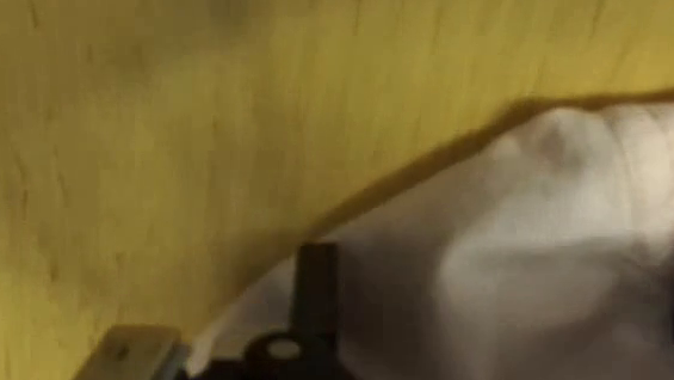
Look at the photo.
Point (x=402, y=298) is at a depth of 15.8 cm.
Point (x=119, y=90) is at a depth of 15.6 cm.
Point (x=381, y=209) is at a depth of 16.2 cm.
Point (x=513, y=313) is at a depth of 15.5 cm.
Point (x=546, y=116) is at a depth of 14.8 cm.
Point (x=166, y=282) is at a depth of 17.9 cm.
